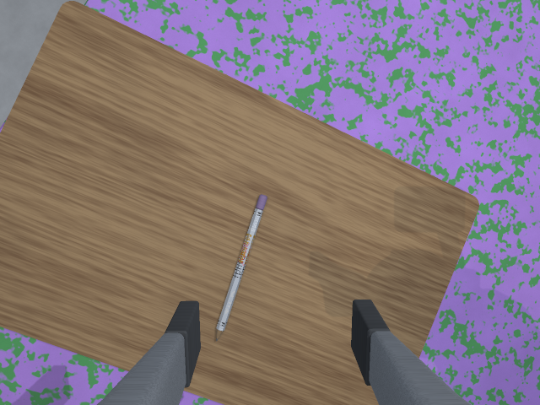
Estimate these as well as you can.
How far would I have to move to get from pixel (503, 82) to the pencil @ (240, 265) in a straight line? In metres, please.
It's about 0.310 metres.
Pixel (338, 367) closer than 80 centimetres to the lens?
Yes
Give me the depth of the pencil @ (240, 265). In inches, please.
Looks like 13.3 inches.
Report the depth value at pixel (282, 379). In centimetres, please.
Estimated at 35.2 centimetres.
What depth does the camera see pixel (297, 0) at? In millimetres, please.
Approximately 353 millimetres.
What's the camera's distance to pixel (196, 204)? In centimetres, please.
Somewhere near 33.8 centimetres.
